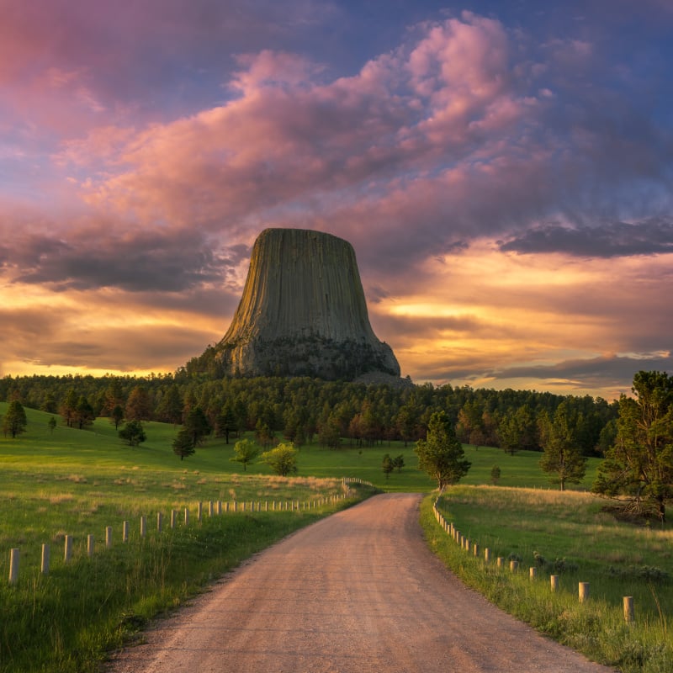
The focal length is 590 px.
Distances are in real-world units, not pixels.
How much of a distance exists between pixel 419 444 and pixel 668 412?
36037mm

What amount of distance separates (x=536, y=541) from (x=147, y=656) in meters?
25.6

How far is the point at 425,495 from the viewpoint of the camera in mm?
62844

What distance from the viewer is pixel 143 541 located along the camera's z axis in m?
17.7

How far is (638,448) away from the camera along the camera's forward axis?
46625 millimetres

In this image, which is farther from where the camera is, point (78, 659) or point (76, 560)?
point (76, 560)

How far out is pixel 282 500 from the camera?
4616cm

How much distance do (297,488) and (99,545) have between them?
143ft

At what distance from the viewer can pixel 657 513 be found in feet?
148

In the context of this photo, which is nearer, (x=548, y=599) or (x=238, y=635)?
(x=238, y=635)

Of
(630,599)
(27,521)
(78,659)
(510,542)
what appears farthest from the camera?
(510,542)

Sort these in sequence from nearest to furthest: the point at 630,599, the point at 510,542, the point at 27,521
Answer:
the point at 630,599, the point at 27,521, the point at 510,542

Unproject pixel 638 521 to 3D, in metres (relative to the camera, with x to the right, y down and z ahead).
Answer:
(23.18, 14.22, 45.22)

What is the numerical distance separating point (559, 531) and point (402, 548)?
1843 cm

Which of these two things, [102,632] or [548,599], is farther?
[548,599]

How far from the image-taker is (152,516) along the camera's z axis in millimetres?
25344

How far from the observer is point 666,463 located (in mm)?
43625

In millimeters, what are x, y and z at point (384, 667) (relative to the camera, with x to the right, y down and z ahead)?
(654, 4555, 8117)

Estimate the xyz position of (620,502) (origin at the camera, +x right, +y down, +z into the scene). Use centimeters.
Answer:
(2341, 1370, 4862)

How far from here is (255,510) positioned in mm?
34094

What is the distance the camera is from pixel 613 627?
9680 millimetres

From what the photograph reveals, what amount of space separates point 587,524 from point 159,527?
33.3 meters

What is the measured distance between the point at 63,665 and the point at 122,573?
19.7ft
